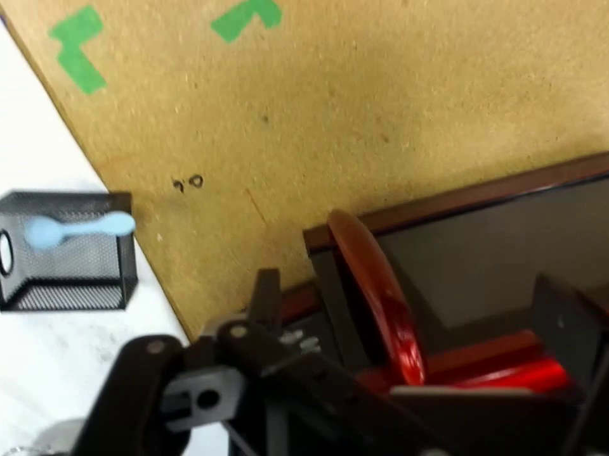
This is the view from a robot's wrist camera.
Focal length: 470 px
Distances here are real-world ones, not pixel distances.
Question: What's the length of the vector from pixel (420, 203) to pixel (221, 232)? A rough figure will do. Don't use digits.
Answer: Two hundred ten millimetres

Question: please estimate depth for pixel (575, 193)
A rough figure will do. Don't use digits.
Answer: Four hundred twenty-nine millimetres

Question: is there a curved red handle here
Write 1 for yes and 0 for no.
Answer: 1

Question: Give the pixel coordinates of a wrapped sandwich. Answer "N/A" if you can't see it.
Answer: N/A

